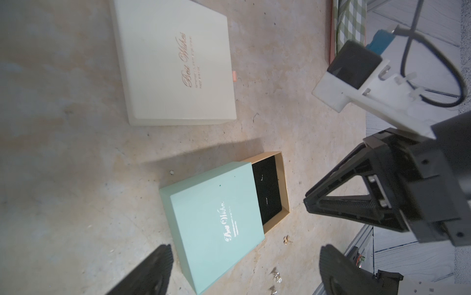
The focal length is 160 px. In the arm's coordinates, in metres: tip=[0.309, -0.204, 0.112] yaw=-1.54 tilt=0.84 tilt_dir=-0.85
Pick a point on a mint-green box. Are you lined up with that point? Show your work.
Mint-green box: at (211, 208)
Where the gripper would land if lowered vertically: (194, 220)
Gap right in the picture ≈ 0.017 m
Gap up in the picture ≈ 0.006 m
Picture right, in the arm's axes = (cos(yaw), sin(yaw)) = (cos(-1.54), sin(-1.54)) = (0.031, -1.000)
Picture up, in the arm's axes = (-sin(yaw), cos(yaw)) = (1.000, 0.031)
Move = gap right · picture right + gap up · picture up = 0.017 · (0.031, -1.000) + 0.006 · (1.000, 0.031) = (0.007, -0.017) m
New position = tip + move = (0.309, -0.204) + (0.007, -0.017) = (0.316, -0.221) m
Length of the move = √(0.007² + (-0.017)²) = 0.018 m
Lined up (within 0.02 m)? 0.018 < 0.02, so yes
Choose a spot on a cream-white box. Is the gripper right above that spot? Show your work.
Cream-white box: at (172, 35)
Where the gripper would land if lowered vertically: (194, 220)
Gap right in the picture ≈ -0.020 m
Gap up in the picture ≈ 0.142 m
Picture right, in the arm's axes = (cos(yaw), sin(yaw)) = (cos(-1.54), sin(-1.54)) = (0.031, -1.000)
Picture up, in the arm's axes = (-sin(yaw), cos(yaw)) = (1.000, 0.031)
Move = gap right · picture right + gap up · picture up = -0.020 · (0.031, -1.000) + 0.142 · (1.000, 0.031) = (0.141, 0.024) m
New position = tip + move = (0.309, -0.204) + (0.141, 0.024) = (0.450, -0.180) m
Length of the move = √(0.141² + 0.024²) = 0.143 m
Lined up (within 0.02 m)? 0.143 ≥ 0.02, so no
